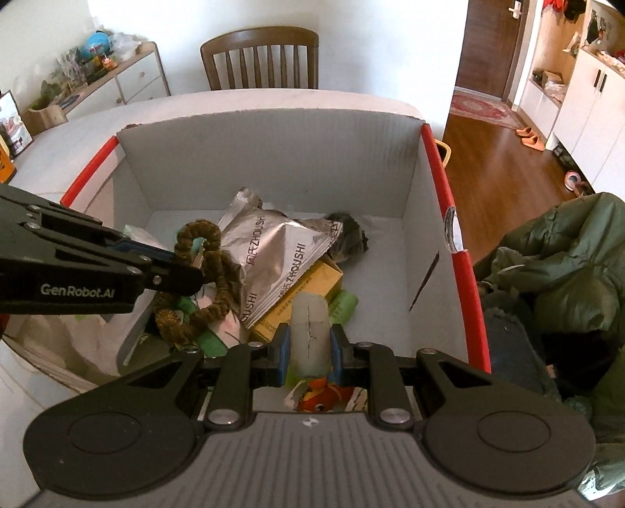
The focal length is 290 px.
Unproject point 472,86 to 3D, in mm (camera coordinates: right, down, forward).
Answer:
(1542, -1650, 2078)

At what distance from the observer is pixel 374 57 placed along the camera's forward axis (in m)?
0.923

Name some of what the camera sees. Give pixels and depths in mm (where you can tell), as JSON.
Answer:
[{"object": "brown twisted fuzzy cord", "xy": [222, 285]}, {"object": "yellow carton", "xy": [313, 289]}, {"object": "wooden chair", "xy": [259, 59], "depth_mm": 918}, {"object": "dark green jacket", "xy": [566, 254]}, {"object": "white table", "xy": [273, 99], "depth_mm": 446}, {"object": "silver foil packet", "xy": [273, 249], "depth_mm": 199}]

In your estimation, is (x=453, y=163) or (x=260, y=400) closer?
(x=260, y=400)

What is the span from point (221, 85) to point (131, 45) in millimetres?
504

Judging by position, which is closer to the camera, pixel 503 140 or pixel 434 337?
pixel 434 337

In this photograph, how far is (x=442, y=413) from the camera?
5.3 centimetres

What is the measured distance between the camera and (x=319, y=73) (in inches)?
40.25

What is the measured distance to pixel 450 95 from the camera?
982 millimetres

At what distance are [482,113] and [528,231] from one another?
2.060 metres

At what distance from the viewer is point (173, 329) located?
0.170 metres

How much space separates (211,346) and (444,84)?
4.132ft

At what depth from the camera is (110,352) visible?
0.161 m

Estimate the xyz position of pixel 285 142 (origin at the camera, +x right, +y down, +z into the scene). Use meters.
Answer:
(-0.020, -0.096, 0.223)

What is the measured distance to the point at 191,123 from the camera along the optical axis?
0.698 ft

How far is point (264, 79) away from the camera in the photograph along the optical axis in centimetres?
98.6

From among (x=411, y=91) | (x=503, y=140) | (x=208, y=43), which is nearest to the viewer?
(x=208, y=43)

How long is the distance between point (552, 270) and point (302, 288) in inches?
19.63
